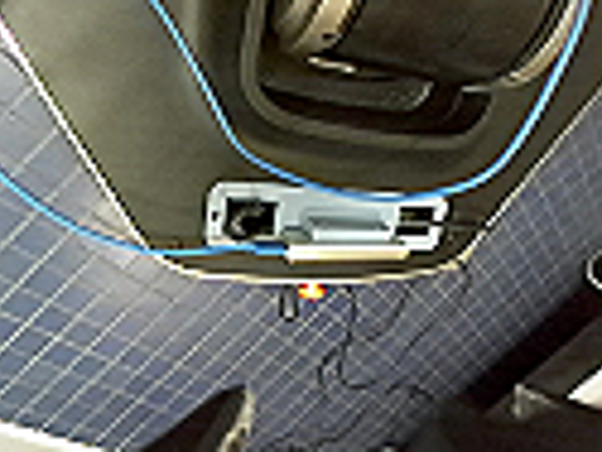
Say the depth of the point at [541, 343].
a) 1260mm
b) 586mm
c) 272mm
a

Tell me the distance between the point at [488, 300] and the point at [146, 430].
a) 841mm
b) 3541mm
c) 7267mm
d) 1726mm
a

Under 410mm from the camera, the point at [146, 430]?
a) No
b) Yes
a

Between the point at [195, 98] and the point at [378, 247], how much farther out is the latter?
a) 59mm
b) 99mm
a

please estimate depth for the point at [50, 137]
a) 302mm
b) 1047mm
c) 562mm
c

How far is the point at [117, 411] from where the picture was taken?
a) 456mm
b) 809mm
b

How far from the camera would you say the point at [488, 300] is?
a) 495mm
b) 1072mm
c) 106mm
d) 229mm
b

